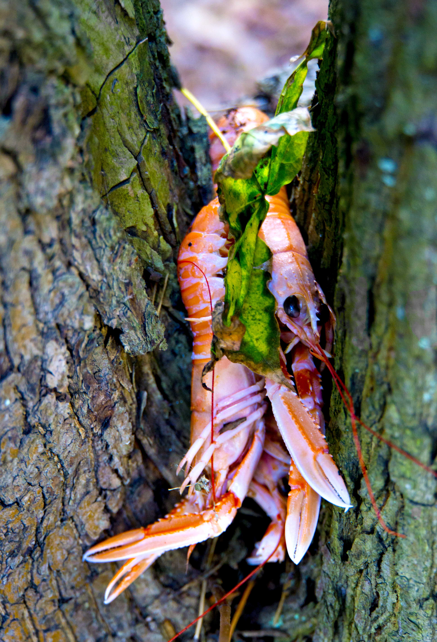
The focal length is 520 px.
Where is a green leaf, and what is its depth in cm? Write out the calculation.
Position in the image: (246, 219)
Opposite edges: (235, 361), (320, 22)
Size in pixels = sqrt((320 - 235)^2 + (361 - 22)^2) = 349 px
Real size ≈ 13.5 cm
Depth = focal length * real size / size in pixels = 520 * 13.5 / 349 = 20.1 cm
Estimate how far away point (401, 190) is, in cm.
15.4
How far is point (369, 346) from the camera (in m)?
0.178
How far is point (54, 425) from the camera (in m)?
0.213
